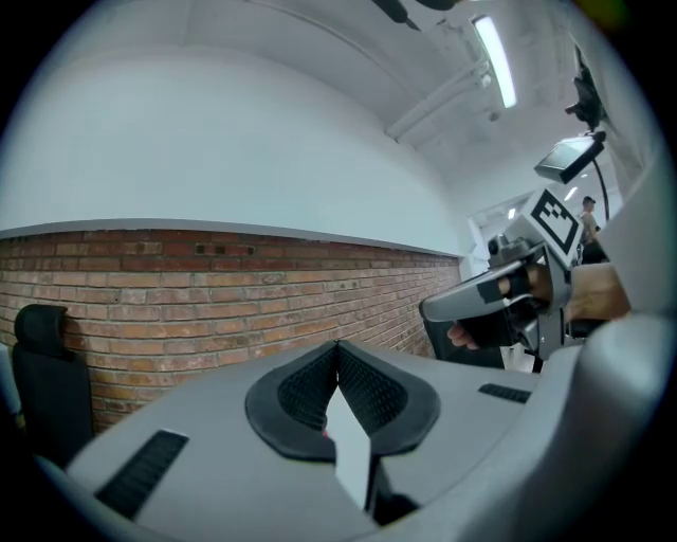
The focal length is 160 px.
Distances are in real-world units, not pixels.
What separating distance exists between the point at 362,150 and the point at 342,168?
395 millimetres

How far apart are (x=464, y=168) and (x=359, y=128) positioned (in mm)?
2804

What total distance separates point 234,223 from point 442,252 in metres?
1.968

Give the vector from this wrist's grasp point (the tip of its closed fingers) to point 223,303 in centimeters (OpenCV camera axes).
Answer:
(-42.7, 7.6, 40.6)

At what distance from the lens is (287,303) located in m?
0.661

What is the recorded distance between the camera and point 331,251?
33.63 inches

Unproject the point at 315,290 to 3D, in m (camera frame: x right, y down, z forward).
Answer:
(-0.099, 0.106, 0.756)

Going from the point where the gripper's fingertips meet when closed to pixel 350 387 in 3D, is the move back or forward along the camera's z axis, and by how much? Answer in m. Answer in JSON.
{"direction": "back", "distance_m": 0.023}

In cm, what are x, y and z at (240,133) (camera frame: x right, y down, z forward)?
(-41.2, -58.1, 50.3)

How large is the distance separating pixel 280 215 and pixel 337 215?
0.285m

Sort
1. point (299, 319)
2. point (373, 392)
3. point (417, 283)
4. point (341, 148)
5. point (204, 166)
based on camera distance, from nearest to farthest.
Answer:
1. point (373, 392)
2. point (204, 166)
3. point (299, 319)
4. point (341, 148)
5. point (417, 283)

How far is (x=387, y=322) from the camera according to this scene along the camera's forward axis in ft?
3.346

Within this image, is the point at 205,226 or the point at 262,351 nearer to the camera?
the point at 205,226

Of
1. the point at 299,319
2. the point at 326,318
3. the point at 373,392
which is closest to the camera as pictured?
the point at 373,392

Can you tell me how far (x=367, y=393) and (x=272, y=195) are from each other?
2.147 feet

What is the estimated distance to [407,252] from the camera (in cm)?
136.4

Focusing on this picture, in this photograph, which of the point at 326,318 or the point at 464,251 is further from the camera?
the point at 464,251

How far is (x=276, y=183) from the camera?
1.898 feet

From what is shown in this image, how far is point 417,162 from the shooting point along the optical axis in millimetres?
1867

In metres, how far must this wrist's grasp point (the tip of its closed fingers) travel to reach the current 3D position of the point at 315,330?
0.655

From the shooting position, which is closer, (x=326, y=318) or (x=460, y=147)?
(x=326, y=318)

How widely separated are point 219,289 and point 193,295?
10.1cm

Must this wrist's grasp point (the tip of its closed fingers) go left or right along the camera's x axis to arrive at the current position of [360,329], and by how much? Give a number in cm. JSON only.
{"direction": "right", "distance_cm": 12.6}

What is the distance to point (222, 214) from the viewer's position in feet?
1.450

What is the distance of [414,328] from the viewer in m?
1.211

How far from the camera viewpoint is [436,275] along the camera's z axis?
1.714 m

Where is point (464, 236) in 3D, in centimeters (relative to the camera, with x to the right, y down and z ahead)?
(240.7, -60.1, 249.5)
